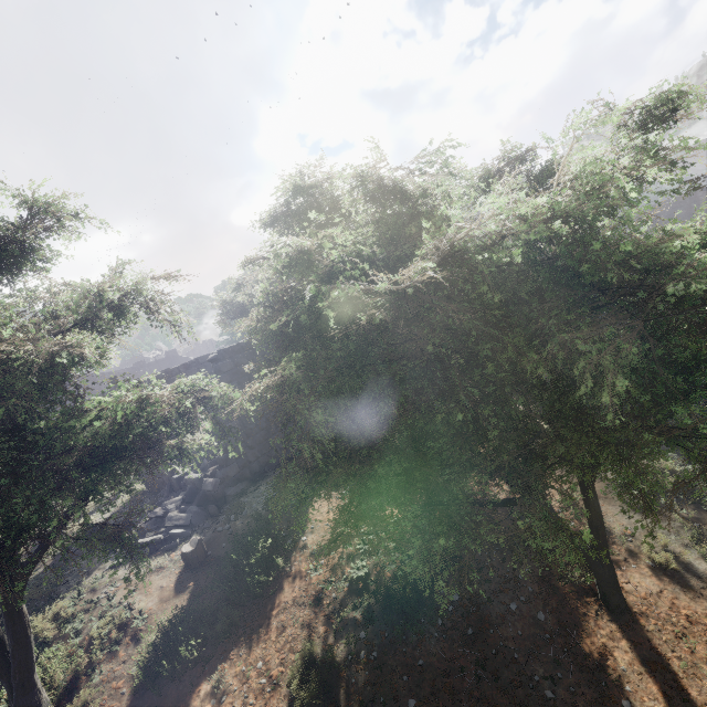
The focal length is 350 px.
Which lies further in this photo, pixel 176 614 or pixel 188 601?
pixel 188 601

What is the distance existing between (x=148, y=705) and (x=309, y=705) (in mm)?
2991

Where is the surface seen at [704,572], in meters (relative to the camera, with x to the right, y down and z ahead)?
(6.13, 3.83, 6.18)

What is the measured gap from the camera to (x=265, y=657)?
6.58 metres

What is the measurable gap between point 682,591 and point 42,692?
36.7 ft

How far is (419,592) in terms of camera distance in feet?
22.4

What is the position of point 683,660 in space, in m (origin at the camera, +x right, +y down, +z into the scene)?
(4.76, 4.42, 5.10)

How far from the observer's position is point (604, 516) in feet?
24.7

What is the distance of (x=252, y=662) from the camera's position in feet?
21.6

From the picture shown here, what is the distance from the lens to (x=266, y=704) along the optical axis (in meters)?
5.89

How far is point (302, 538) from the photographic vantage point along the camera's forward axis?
8758 mm

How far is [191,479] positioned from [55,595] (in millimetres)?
4078

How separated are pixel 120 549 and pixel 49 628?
5591 millimetres

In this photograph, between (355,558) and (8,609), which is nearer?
(8,609)

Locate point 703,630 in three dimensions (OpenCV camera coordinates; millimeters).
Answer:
(5336, 4223, 5395)

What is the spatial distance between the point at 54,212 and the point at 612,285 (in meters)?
8.34

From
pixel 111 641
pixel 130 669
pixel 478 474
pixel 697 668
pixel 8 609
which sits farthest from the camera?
pixel 111 641

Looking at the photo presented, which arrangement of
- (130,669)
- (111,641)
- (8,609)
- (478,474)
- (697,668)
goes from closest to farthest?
(478,474), (697,668), (8,609), (130,669), (111,641)

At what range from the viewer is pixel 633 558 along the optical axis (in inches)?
260

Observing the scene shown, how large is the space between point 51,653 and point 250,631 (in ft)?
13.3

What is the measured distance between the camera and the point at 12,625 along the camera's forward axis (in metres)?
5.74

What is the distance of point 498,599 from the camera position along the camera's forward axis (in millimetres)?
6320

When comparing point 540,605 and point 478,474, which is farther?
point 540,605
